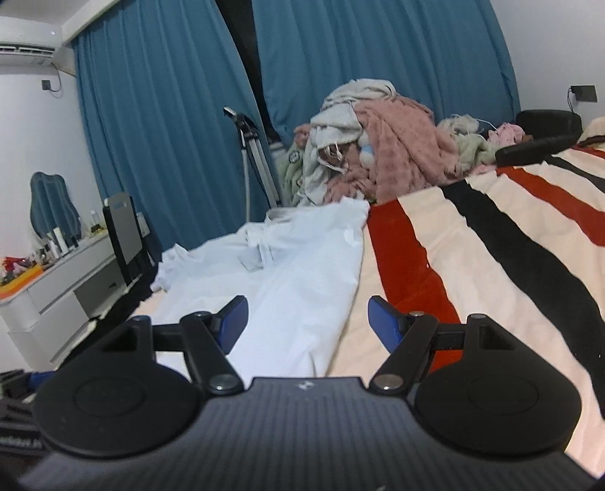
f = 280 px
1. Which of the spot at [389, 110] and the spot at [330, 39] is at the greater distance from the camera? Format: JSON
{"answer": "spot at [330, 39]"}
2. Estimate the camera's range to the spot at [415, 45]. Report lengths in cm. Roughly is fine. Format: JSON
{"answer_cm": 136}
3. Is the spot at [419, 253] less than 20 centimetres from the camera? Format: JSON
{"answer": false}
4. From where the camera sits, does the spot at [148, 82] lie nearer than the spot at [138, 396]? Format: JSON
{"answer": false}
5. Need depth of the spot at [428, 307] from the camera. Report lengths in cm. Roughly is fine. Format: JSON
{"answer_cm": 33}
